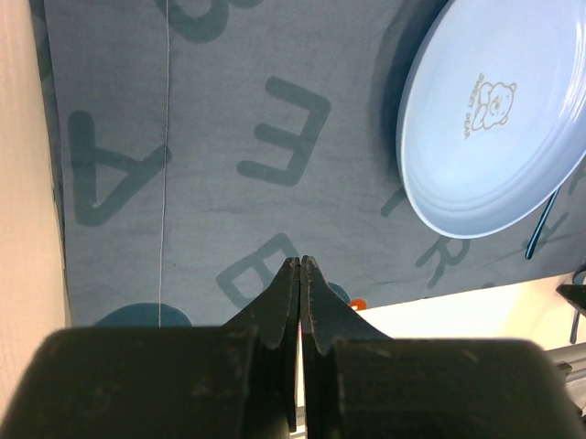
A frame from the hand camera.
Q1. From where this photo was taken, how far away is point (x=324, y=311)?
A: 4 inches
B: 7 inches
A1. A

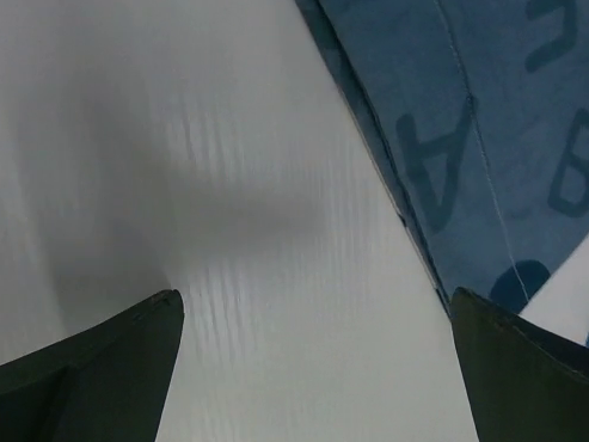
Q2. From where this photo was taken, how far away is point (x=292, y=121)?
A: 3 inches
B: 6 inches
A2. B

